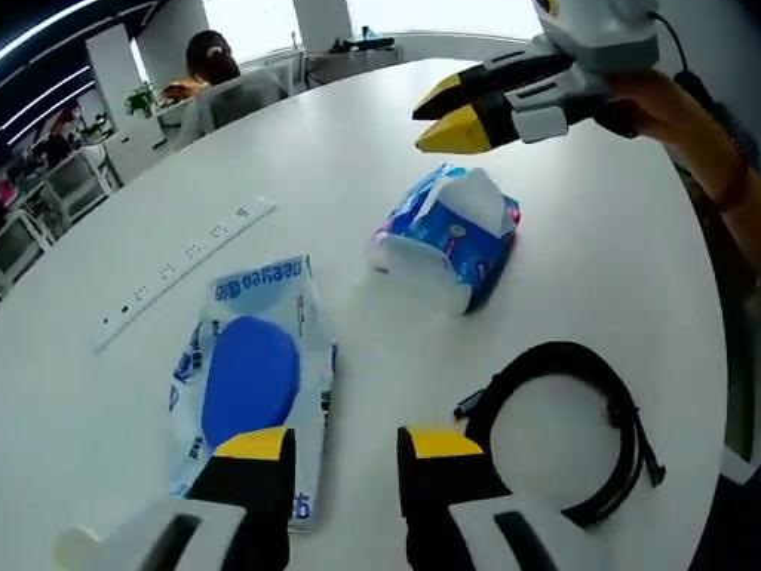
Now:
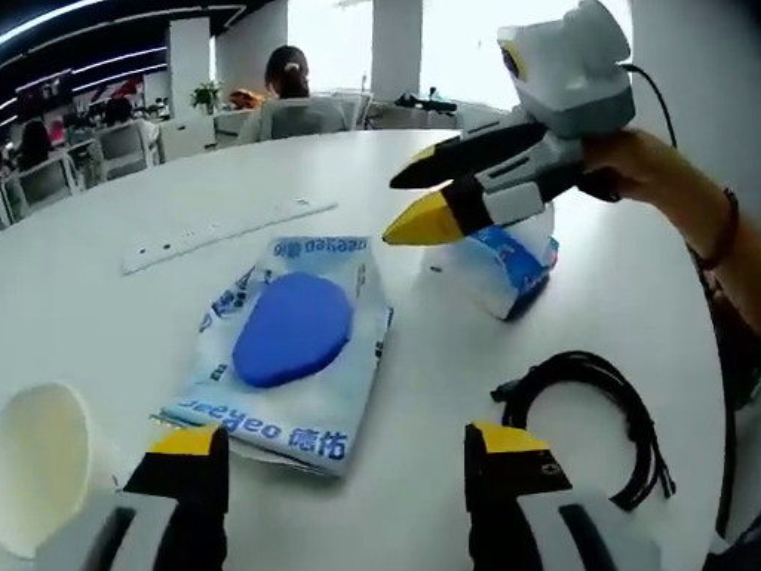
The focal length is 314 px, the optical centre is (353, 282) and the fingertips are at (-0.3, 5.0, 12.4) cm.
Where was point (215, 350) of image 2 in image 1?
[188, 422]
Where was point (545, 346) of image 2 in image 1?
[512, 340]
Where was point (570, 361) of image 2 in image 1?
[541, 353]
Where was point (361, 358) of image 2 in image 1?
[310, 414]
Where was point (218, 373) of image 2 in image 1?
[196, 448]
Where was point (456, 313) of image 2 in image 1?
[408, 318]
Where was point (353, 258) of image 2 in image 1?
[291, 287]
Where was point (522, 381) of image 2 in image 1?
[487, 391]
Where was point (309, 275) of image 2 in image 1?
[252, 318]
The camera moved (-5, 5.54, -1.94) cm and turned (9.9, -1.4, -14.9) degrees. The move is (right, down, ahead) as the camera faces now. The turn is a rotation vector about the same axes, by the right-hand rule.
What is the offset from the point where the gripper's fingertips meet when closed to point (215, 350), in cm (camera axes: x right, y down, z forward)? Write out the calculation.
Same point in image 1: (188, 422)
Lens distortion: too large to triangulate
Depth by eye ≈ 19.2 cm
Right of the camera ≈ -9.2 cm
Down from the camera ≈ 4.5 cm
From the fingertips = (right, down, depth) - fingertips = (-9.2, 4.5, 19.2) - (-0.3, 5.0, 12.4) = (-8.9, -0.5, 6.8) cm
Between the fingers? no
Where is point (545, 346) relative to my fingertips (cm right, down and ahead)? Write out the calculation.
Same point in image 1: (512, 340)
Lens distortion: large, but it has little effect on this depth
Corrected for the turn = (512, 340) rotated by (-9.9, 1.4, 14.9) degrees = (503, 443)
Shift in y = 443 - 346 = 97 px
Pixels from centre = 443 - 282 = 161 px
Depth = (focal length · move down - pixels from centre · move ahead) / shift = (314 · 5.54 - 161 · (-1.94)) / 97 = (1739.56 - (-312.34)) / 97 = 2051.9 / 97 = 21.2 cm
Right of the camera ≈ 15.2 cm
Down from the camera ≈ 5.0 cm
From the fingertips = (right, down, depth) - fingertips = (15.2, 5.0, 21.2) - (-0.3, 5.0, 12.4) = (15.5, 0.0, 8.8) cm
Between the fingers? no
